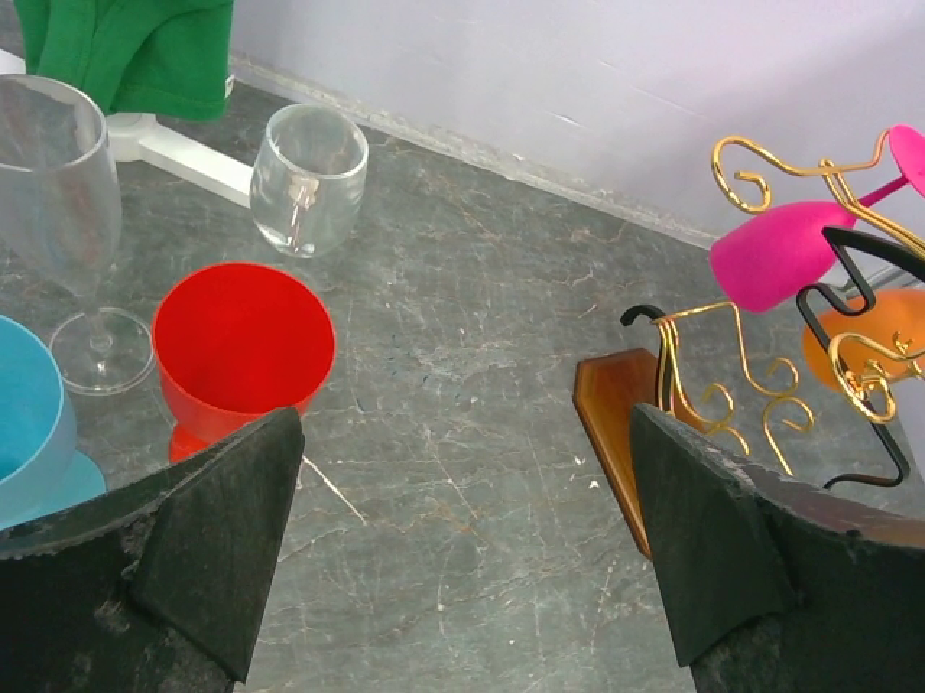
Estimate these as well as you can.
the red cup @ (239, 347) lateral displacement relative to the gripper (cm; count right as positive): -13.5
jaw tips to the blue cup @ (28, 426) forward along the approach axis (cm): 7.5
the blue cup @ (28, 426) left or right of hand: left
